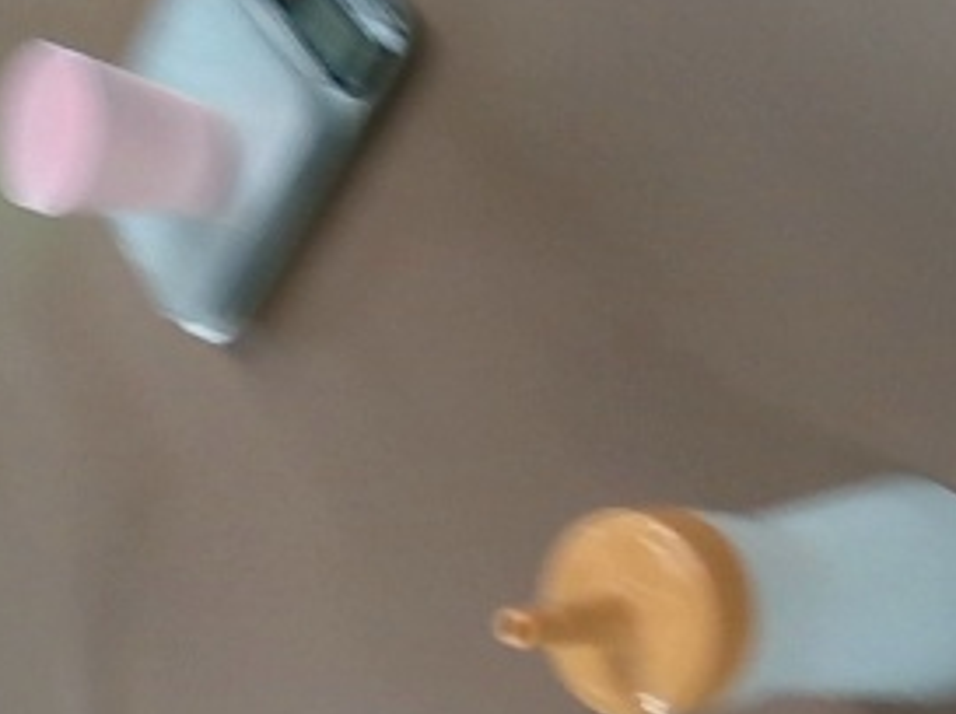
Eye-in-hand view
### which way does the orange cap @ 642,610 need to move to get to the scale @ 278,22? left or right?
left

### To get to the scale @ 278,22 in this view, which way must the pink cup @ 82,138 slide, left or right?
right

### The orange cap @ 642,610 is fixed. To meet it, should the scale @ 278,22 go farther from the camera or closer to the camera? Reply with one of those two words.
closer

